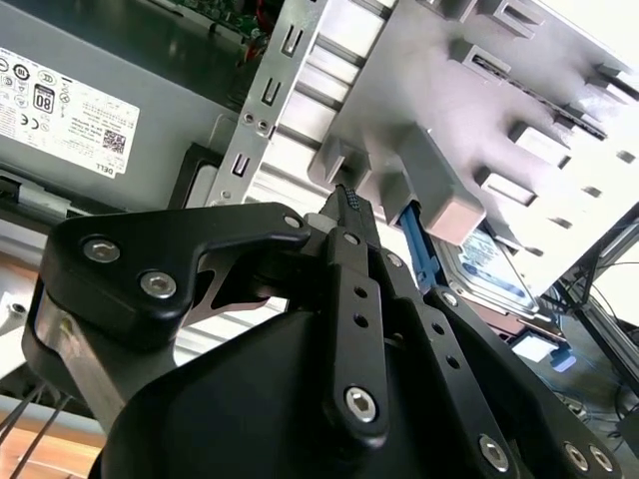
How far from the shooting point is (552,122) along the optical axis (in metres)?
0.33

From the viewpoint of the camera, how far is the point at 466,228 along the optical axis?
232 mm

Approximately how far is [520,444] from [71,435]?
2.980 feet

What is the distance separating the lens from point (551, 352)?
0.28 metres

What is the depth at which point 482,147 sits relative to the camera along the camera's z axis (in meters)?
0.35

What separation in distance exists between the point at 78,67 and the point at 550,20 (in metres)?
0.32

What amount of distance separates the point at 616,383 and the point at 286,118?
2.13m

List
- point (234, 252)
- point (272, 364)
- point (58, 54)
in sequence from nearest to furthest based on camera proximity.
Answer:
point (272, 364), point (234, 252), point (58, 54)

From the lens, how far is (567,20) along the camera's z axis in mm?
294

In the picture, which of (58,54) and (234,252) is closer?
(234,252)

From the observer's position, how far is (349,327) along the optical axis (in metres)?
0.08

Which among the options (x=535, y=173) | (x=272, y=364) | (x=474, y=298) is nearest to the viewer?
(x=272, y=364)

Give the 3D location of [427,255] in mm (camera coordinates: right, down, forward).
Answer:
(78, 13, 281)

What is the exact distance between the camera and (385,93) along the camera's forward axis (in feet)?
1.06

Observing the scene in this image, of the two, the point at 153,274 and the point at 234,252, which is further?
the point at 234,252

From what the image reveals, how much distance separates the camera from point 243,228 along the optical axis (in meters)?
0.10

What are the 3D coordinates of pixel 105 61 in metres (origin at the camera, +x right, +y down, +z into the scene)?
(-0.095, -0.078, 0.174)

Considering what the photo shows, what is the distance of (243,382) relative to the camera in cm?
6.6

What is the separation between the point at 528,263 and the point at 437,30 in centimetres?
26.5

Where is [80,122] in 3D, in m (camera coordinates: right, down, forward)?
(-0.114, -0.055, 0.188)

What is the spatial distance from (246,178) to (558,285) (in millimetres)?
1321

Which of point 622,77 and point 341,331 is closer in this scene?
point 341,331
